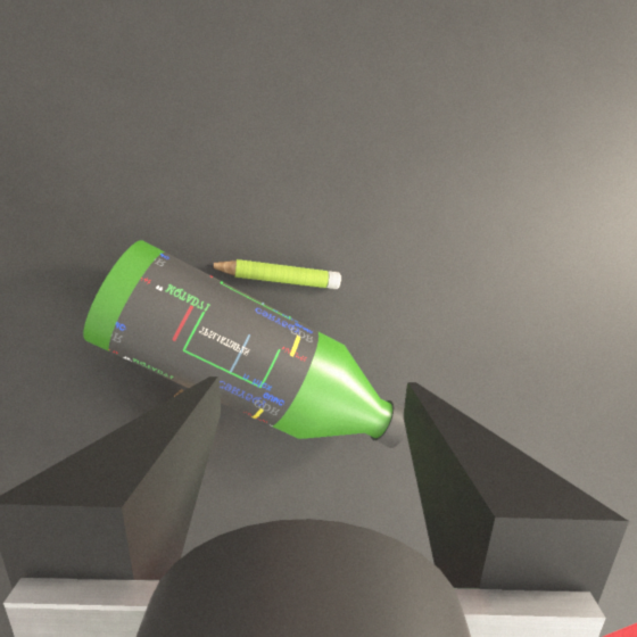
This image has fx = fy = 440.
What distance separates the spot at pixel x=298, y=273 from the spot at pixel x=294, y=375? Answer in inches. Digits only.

4

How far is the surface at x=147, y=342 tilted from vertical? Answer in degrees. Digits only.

58

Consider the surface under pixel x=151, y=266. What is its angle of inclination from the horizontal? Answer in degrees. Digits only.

38

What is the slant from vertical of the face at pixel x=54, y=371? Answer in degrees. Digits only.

90

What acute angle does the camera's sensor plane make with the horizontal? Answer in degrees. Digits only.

13

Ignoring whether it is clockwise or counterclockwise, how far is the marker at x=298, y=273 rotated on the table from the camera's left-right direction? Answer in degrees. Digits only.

5

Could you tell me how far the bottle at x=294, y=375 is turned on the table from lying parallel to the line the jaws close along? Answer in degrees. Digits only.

25

